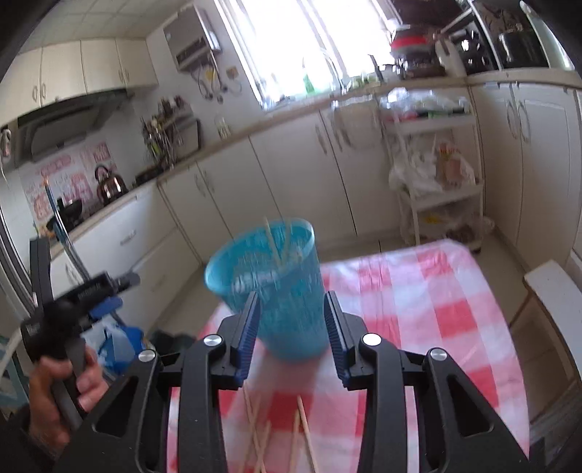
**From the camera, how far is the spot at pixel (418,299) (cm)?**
29.1 centimeters

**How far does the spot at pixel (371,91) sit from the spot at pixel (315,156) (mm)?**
414 millimeters

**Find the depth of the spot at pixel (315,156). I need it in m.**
1.003 meters

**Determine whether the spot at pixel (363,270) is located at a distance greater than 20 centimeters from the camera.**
Yes

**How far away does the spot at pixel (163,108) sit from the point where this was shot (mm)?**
1416 millimeters

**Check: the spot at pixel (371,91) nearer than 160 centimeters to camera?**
Yes

